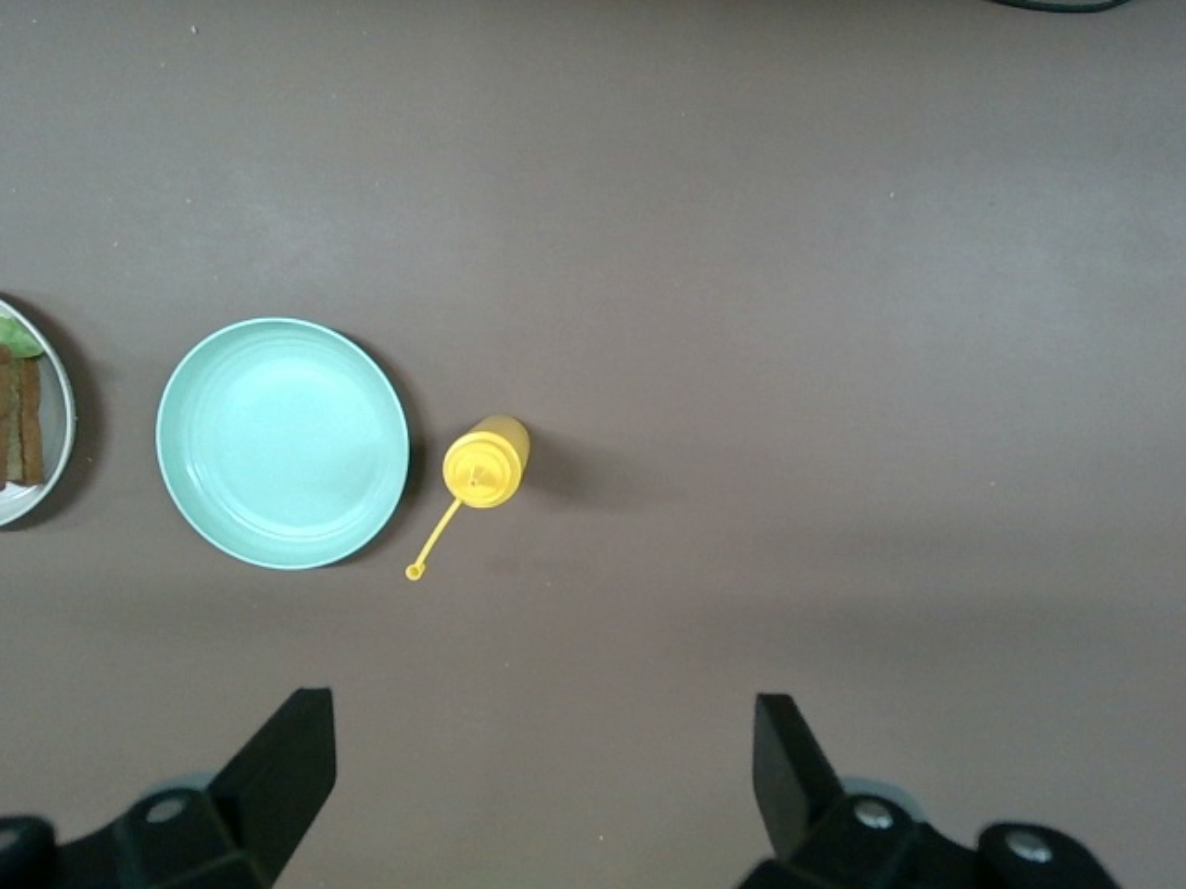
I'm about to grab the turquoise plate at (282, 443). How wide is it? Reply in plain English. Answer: Somewhere near 19.9 centimeters.
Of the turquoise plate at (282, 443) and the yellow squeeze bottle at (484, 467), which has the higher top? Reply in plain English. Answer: It's the yellow squeeze bottle.
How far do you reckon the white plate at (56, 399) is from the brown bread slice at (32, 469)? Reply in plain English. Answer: Around 6.0 centimeters, point to point.
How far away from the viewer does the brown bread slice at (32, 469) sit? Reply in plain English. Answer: Approximately 57.1 centimeters.
